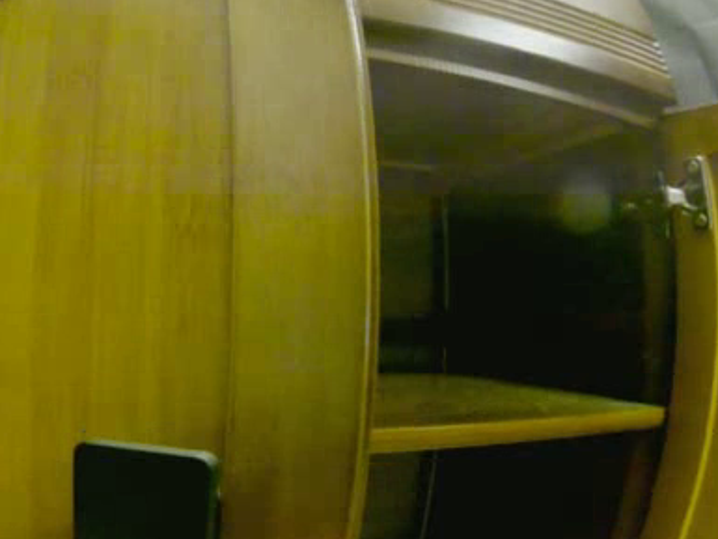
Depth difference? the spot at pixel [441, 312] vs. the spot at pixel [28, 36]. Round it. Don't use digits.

Fifty-three centimetres

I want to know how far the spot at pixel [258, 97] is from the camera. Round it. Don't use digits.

Seventeen centimetres

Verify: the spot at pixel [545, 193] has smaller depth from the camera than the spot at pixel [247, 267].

Nope

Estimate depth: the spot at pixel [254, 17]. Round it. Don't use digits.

Seventeen centimetres

